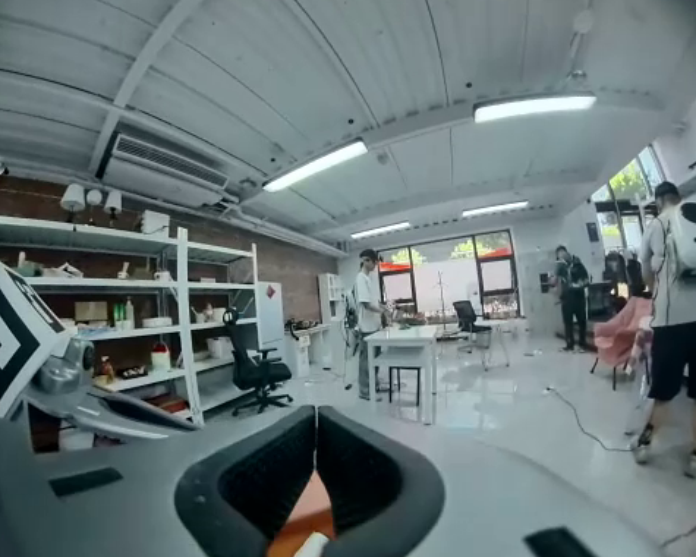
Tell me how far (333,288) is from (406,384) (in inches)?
126.61

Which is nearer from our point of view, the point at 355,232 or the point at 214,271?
the point at 214,271

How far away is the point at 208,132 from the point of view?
1740mm

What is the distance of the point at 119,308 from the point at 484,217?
6.093 meters

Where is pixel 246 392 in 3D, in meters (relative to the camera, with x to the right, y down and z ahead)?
(-1.172, 1.339, 2.220)

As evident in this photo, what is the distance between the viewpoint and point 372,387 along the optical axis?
1871mm

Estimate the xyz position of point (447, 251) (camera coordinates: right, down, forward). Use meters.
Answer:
(2.249, -0.627, 4.883)

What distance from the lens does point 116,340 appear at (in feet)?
4.778

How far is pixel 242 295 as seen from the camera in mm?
2783

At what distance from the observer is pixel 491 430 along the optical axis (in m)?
1.408

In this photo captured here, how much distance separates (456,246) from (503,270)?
113.4 cm

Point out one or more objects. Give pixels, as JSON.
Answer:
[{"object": "shallow orange box", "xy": [309, 507]}]

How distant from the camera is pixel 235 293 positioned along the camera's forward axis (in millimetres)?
2839

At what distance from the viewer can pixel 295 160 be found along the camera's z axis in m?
2.508

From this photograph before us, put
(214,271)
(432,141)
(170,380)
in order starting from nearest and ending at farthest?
(170,380), (432,141), (214,271)

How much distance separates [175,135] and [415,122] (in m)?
2.262

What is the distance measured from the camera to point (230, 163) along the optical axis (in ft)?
6.929

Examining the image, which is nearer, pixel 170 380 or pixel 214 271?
pixel 170 380
